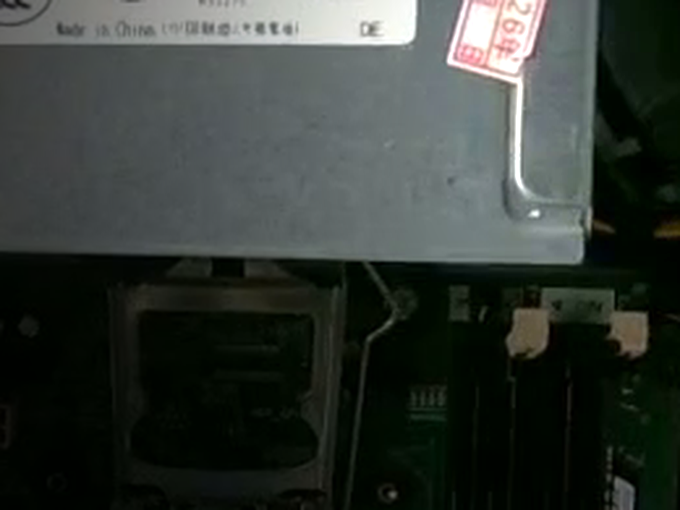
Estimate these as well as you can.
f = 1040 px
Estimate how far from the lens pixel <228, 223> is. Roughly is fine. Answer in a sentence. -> Relative to the camera, pixel <228, 223> sits at a depth of 9 centimeters.
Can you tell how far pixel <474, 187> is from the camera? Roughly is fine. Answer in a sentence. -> The distance from the camera to pixel <474, 187> is 10 centimeters.
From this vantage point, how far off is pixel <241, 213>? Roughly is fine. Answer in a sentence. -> The distance between the lens and pixel <241, 213> is 9 centimeters.
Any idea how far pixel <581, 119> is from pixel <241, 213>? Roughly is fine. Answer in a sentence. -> distance from pixel <581, 119> to pixel <241, 213> is roughly 3 centimeters
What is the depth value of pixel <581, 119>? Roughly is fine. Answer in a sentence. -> Pixel <581, 119> sits 10 centimeters from the camera.
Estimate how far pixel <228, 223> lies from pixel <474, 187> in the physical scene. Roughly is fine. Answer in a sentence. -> Measured point to point, pixel <474, 187> and pixel <228, 223> are 2 centimeters apart.
